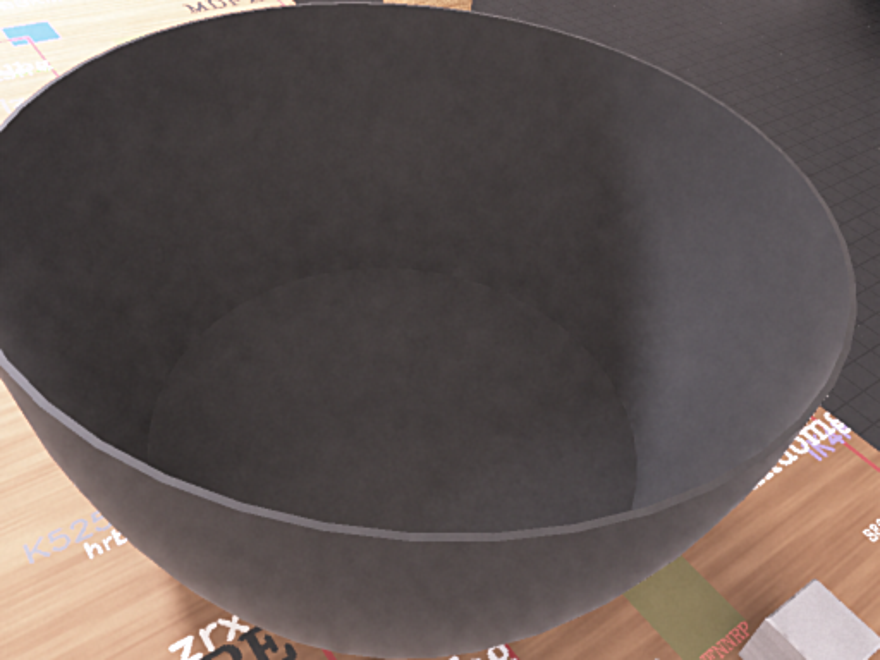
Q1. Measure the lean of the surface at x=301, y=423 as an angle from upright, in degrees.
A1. 90

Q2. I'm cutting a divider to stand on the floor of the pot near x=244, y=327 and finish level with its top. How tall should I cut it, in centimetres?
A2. 11.2

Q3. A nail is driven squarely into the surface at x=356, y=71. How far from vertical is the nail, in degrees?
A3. 83

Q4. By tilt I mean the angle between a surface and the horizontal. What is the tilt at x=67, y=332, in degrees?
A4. 74

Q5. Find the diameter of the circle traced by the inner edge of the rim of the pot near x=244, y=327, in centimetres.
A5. 24.5

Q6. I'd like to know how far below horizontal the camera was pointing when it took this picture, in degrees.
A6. 43

